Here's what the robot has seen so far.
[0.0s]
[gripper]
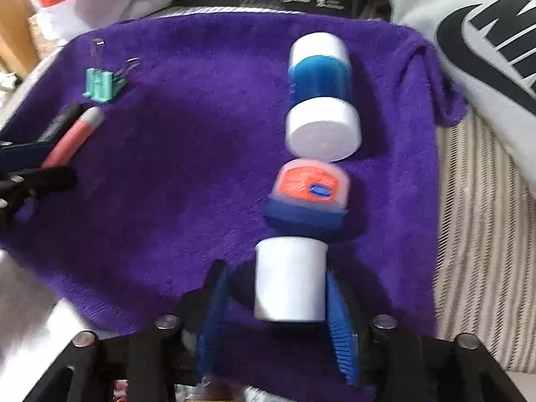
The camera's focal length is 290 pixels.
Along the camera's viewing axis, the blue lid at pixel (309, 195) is 4.8 inches out.
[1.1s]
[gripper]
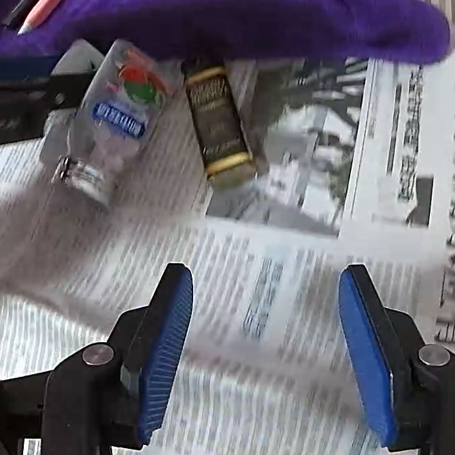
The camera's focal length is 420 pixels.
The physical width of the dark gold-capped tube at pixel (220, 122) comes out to 0.9 inches.
